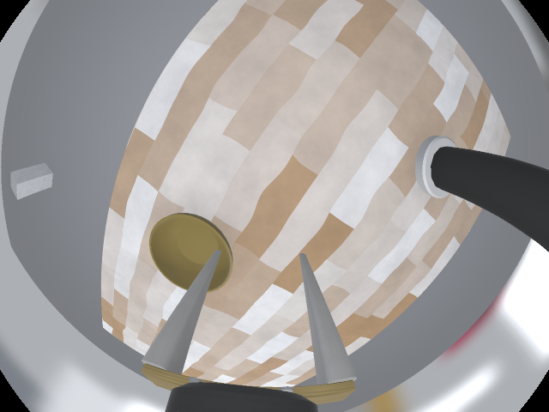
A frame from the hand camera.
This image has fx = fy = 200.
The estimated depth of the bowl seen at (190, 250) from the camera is 10.2 inches.
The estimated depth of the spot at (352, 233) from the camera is 10.0 inches.
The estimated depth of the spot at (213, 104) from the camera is 8.0 inches.
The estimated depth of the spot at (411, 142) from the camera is 8.4 inches.
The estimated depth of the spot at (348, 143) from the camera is 8.6 inches.
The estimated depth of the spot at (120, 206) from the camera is 9.6 inches.
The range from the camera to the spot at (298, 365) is 14.2 inches.
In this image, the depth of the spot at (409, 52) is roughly 6.8 inches.
